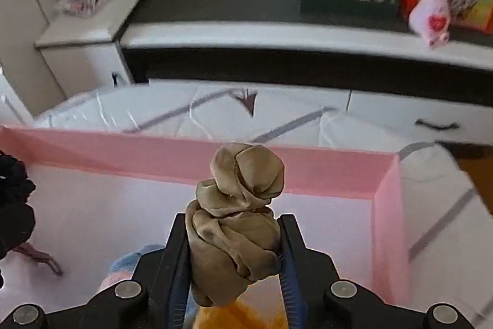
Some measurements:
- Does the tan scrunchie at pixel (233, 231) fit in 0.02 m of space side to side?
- Nope
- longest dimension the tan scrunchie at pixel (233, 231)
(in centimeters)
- close to 5.4 cm
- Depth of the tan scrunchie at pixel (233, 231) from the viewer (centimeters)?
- It's 10.4 cm away.
